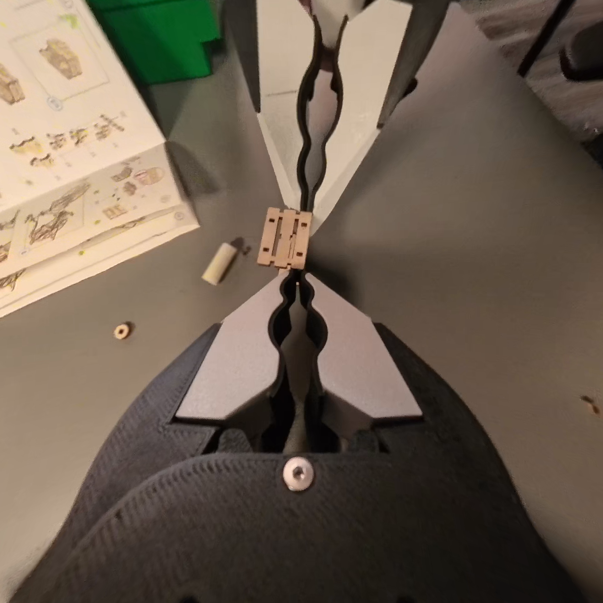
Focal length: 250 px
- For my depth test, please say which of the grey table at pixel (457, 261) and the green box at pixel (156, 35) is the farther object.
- The green box is farther.
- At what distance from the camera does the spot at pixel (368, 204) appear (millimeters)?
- Around 173 millimeters.
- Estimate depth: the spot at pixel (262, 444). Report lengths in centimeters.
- It's roughly 14 centimeters from the lens.
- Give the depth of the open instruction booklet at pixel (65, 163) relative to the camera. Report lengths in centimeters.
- It's 19 centimeters away.
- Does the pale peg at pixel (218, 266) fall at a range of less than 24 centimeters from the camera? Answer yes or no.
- Yes
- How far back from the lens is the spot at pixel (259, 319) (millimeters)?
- I'd say 97 millimeters.
